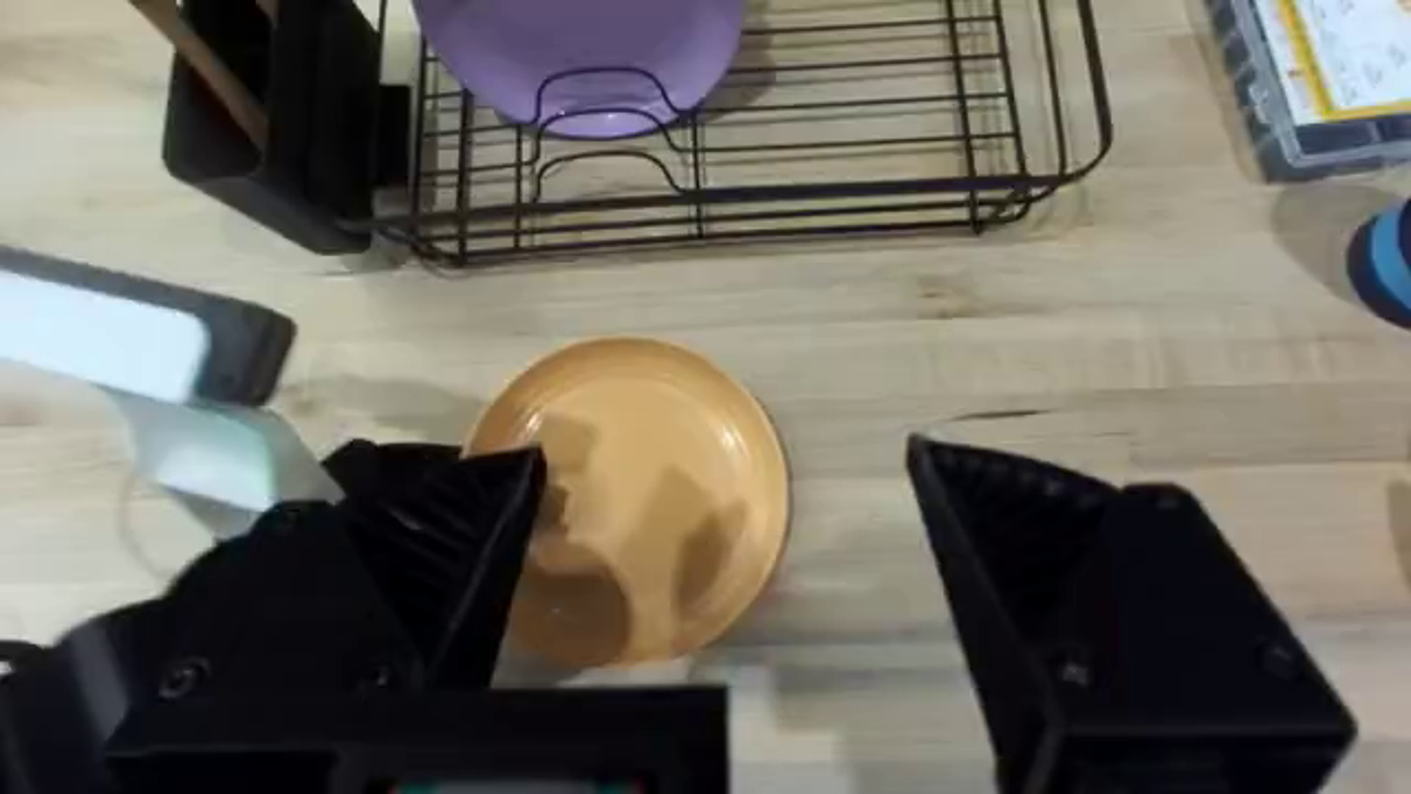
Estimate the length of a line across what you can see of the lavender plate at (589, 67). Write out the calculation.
Real size ≈ 15.9 cm
Edge pixels: (448, 69), (726, 69)
Size in the image = 726 − 448 = 278 px
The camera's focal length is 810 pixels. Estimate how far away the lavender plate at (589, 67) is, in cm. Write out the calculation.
Depth = focal length × real size / size in the image = 810 × 15.9 / 278 = 46.3 cm
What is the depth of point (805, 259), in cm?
48.7
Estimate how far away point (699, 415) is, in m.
0.461
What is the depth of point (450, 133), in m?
0.513
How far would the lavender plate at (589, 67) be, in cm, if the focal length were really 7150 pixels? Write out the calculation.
Depth = focal length × real size / size in the image = 7150 × 15.9 / 278 = 408.9 cm
